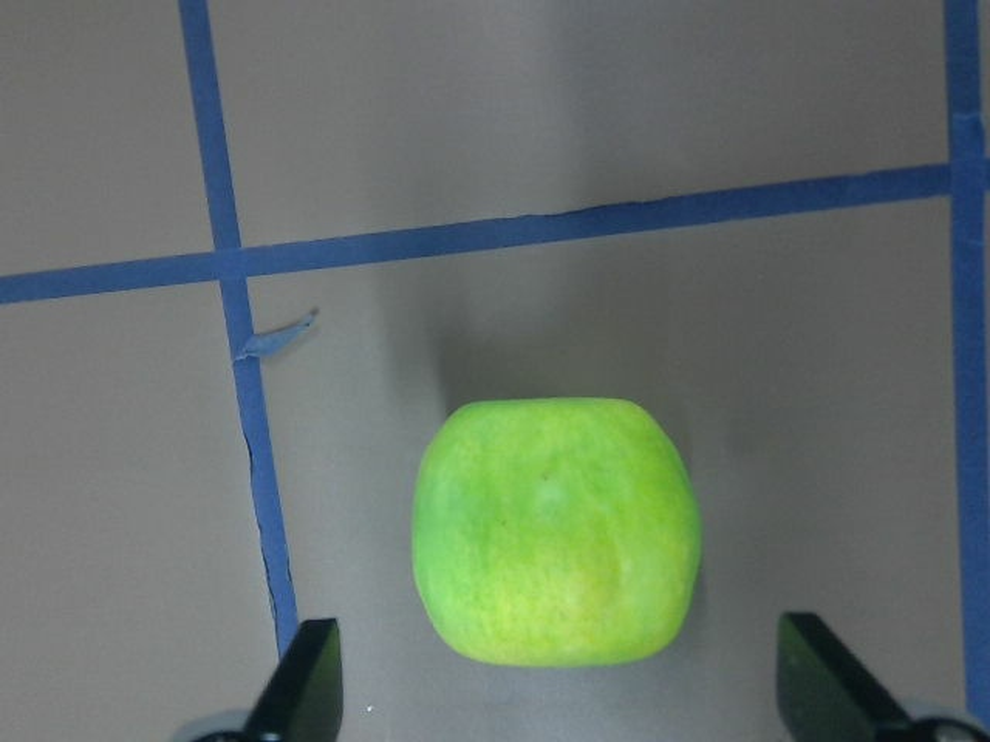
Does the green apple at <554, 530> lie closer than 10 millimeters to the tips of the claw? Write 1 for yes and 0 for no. 0
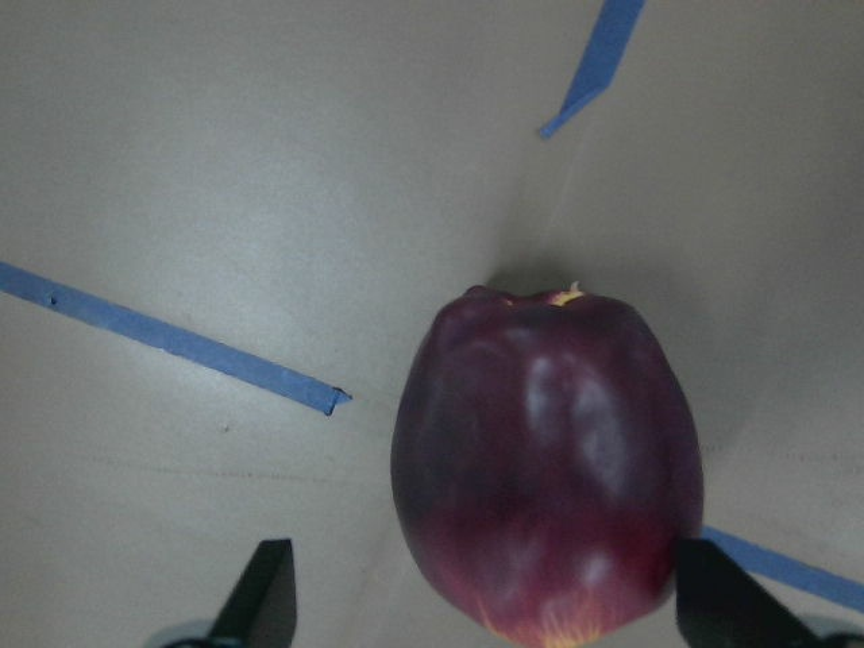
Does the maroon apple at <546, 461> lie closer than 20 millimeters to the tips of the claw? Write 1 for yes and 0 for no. 0
